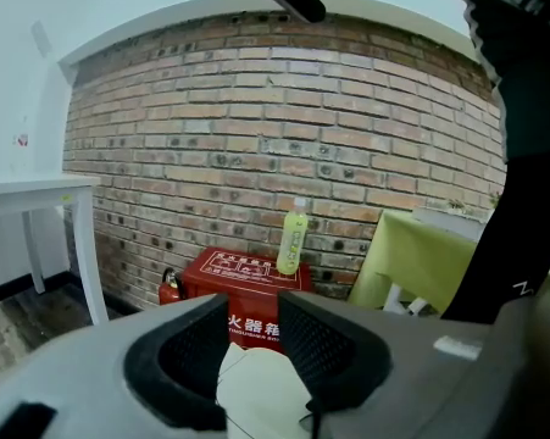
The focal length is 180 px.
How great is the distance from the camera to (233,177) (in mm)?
587

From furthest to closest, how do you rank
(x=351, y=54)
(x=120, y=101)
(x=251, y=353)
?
1. (x=120, y=101)
2. (x=351, y=54)
3. (x=251, y=353)

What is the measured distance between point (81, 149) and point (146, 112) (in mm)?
498

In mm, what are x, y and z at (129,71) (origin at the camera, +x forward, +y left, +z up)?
(514, 633, 670)

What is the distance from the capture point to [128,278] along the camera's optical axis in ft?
2.32

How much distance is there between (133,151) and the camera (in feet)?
1.92

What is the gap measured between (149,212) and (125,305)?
58.8 centimetres

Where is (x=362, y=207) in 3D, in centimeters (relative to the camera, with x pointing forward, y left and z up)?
(58.3, -28.7, 3.5)

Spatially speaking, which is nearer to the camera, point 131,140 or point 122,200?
point 131,140

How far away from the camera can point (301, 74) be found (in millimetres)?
511

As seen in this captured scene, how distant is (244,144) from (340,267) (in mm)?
529

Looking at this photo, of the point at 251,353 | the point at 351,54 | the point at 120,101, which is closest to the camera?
the point at 251,353

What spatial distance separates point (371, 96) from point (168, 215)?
0.84m

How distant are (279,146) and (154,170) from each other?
485 mm

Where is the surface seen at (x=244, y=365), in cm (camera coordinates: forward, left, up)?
(34.6, 5.6, -32.2)

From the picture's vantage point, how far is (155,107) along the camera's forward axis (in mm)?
549

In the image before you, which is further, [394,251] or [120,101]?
[120,101]

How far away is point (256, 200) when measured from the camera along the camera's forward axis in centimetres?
59.8

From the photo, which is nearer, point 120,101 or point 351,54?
point 351,54

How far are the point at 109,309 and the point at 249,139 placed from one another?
1162mm

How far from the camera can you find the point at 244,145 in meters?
0.57

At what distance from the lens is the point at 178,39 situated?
1.589 ft

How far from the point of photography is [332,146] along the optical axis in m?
0.55
